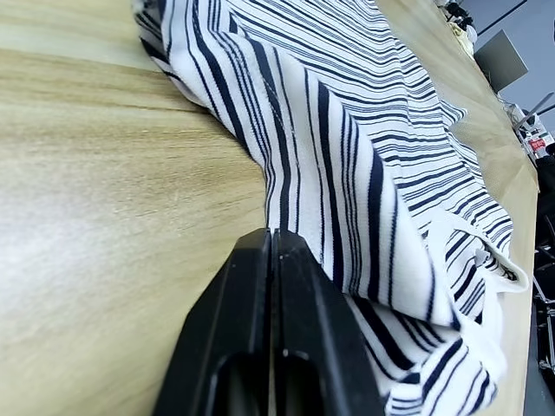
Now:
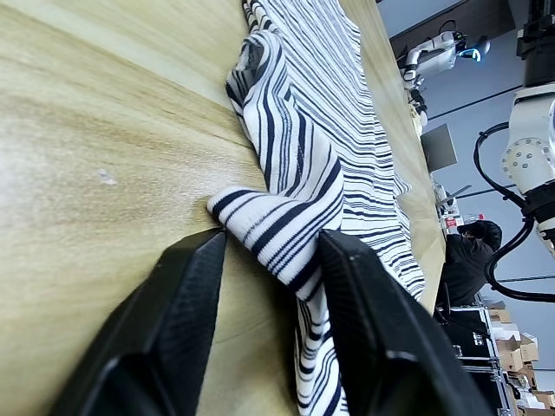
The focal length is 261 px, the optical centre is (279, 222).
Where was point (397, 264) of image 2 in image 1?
[468, 209]
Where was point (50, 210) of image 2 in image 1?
out of view
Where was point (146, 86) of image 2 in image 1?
[7, 69]
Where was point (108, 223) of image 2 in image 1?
out of view
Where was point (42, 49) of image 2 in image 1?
out of view
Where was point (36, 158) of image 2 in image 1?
out of view
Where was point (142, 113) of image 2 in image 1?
[1, 103]
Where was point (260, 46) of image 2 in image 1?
out of view
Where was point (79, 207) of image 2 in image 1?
out of view
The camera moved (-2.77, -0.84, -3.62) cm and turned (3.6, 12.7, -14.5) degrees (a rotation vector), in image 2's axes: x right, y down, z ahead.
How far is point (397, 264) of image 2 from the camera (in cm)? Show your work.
Match in image 1: (468, 209)
Lens distortion: small
Corrected for the turn = (468, 209) rotated by (-3.6, -12.7, 14.5) degrees = (388, 261)
Disparity in x = 388 - 397 = -9 px, too small to triangulate
Depth by eye ≈ 30.1 cm
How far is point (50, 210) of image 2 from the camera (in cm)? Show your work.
Match in image 1: out of view, so can't triangulate
Depth by eye ≈ 6.1 cm
